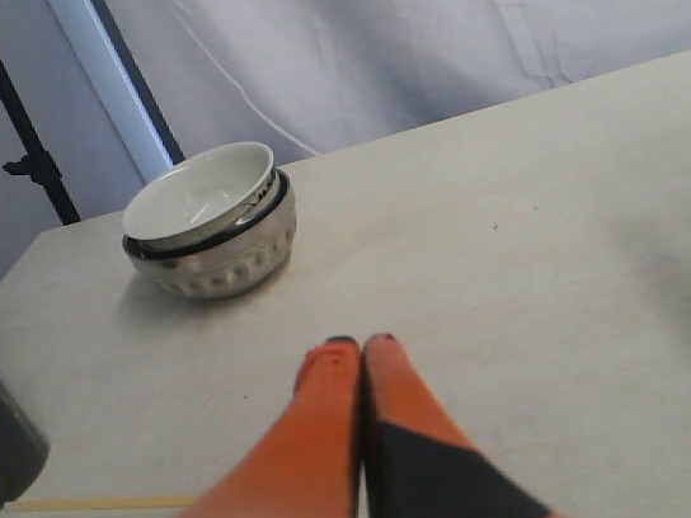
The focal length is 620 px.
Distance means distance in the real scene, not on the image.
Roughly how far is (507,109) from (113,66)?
1.629 feet

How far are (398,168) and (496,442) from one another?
1.133 ft

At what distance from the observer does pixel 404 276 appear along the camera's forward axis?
46.9 cm

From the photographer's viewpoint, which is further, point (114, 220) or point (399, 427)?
point (114, 220)

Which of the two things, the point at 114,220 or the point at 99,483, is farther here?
the point at 114,220

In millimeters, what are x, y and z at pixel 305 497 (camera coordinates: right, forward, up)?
(-4, 69, -25)

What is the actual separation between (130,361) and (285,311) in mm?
124

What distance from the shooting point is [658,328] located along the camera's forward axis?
0.36m

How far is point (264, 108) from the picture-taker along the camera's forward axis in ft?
2.43

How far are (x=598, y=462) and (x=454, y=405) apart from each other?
0.264 feet

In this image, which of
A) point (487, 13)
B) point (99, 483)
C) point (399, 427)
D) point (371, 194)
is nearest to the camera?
point (399, 427)

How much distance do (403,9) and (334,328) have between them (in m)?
0.40

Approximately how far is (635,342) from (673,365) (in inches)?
0.94

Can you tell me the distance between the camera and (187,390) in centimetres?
43.9

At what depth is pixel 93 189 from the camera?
88.6 cm

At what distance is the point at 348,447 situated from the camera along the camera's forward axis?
81mm

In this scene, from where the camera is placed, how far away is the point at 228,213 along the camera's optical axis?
45.2 cm

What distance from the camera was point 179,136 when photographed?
0.76 meters

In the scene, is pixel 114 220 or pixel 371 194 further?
pixel 114 220

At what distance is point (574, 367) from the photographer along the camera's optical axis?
35.5cm

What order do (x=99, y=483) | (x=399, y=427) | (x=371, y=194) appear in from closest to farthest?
(x=399, y=427) → (x=99, y=483) → (x=371, y=194)

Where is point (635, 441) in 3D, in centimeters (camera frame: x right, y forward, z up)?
(14.0, 30.9, -8.7)

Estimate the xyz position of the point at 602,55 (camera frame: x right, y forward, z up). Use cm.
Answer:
(29.4, 70.1, 23.3)
